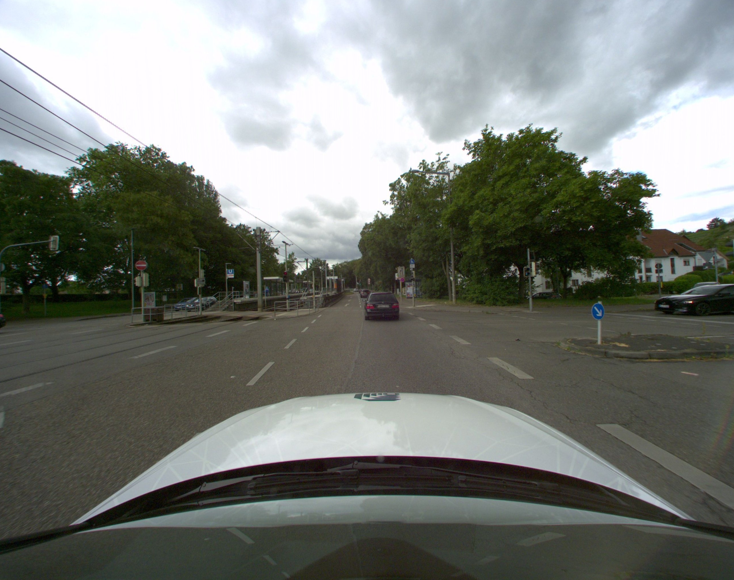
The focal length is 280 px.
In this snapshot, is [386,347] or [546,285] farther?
[546,285]

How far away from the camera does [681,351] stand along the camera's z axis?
5733 mm

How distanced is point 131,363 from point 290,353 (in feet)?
10.7

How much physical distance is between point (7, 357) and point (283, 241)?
1459 cm

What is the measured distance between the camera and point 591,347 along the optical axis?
6.27 m

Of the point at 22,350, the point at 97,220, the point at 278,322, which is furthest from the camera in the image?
the point at 97,220

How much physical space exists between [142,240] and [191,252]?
7.44 m

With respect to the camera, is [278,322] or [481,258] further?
[481,258]

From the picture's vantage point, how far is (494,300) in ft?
66.6

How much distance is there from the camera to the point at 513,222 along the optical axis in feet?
53.8

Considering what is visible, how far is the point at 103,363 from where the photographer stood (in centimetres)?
611

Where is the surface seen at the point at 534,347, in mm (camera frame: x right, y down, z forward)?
(4215, 1434, 6876)

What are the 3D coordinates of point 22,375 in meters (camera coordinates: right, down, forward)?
(-6.41, 1.58, 5.34)

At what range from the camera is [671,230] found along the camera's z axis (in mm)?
52037

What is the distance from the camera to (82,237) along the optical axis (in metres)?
30.4

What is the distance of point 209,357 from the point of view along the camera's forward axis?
6.49 m

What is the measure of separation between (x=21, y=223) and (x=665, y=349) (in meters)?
44.8

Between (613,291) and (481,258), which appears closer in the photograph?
(481,258)

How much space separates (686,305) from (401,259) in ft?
99.7

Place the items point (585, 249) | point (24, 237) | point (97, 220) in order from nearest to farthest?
1. point (585, 249)
2. point (24, 237)
3. point (97, 220)

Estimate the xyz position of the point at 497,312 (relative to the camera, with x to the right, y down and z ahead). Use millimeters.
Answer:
(8008, 1334, 16805)

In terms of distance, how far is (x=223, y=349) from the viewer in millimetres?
7479

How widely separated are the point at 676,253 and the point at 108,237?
85.1 metres
